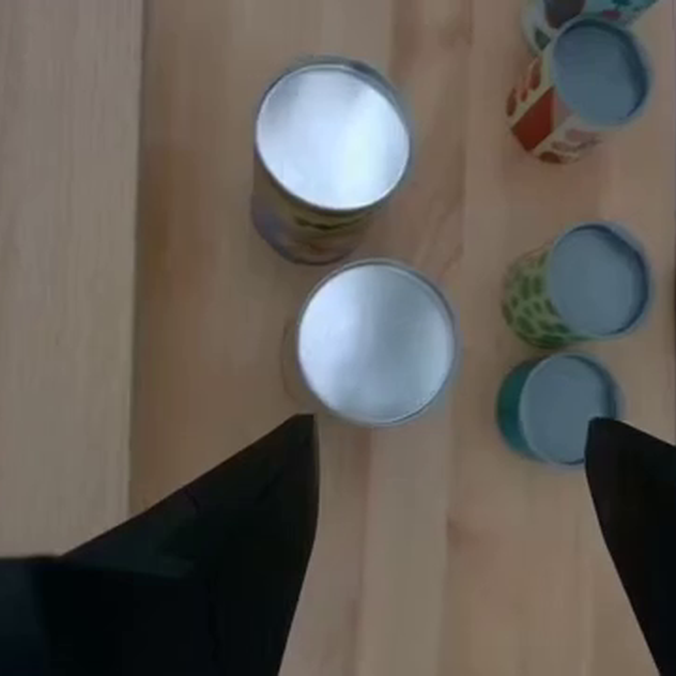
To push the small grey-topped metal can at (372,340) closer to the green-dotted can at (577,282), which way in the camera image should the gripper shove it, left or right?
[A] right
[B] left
A
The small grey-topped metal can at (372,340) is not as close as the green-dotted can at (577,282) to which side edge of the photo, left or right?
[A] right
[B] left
A
